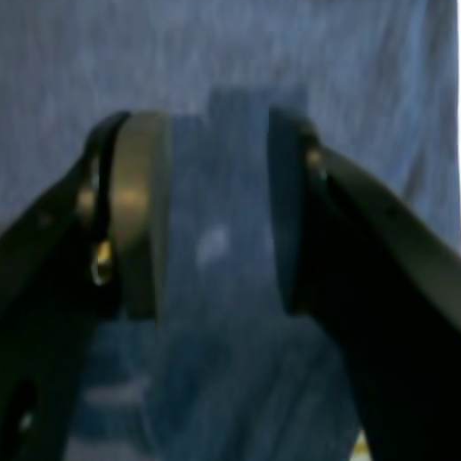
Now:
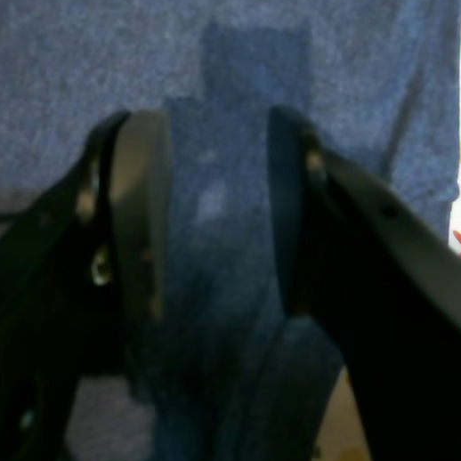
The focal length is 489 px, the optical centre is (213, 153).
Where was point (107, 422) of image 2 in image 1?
out of view
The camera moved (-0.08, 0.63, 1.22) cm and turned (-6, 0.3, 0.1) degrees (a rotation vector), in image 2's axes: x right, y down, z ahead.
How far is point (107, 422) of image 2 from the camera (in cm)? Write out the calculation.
Same point in image 1: out of view, so can't triangulate
Estimated depth ≈ 14.4 cm
